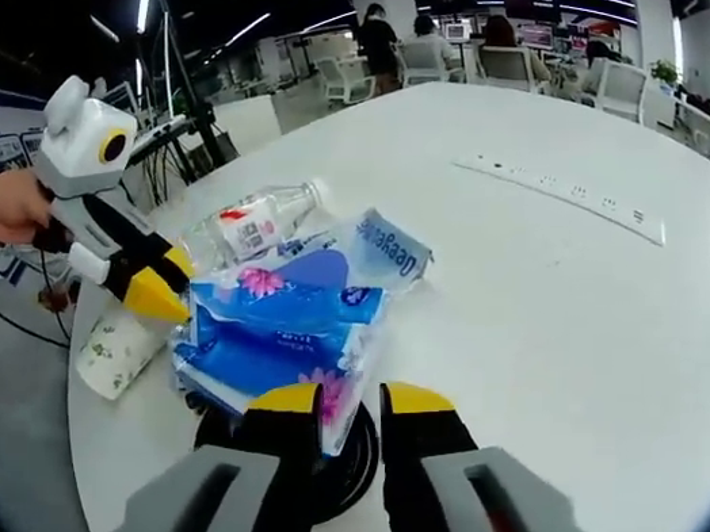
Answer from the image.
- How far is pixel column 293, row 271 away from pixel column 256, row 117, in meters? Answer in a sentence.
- The real-world distance between pixel column 293, row 271 and pixel column 256, row 117 is approximately 1.962 meters.
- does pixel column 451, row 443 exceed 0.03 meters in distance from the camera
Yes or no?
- yes
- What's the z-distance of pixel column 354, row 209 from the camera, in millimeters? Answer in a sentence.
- From the viewpoint of this photo, pixel column 354, row 209 is 310 millimeters away.
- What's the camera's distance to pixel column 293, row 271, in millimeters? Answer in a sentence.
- In camera coordinates, pixel column 293, row 271 has a depth of 238 millimeters.
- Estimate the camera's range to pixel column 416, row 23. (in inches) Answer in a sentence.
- Pixel column 416, row 23 appears at a camera distance of 77.5 inches.
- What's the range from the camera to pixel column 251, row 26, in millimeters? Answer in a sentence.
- Seen from the camera, pixel column 251, row 26 lies at a depth of 3682 millimeters.
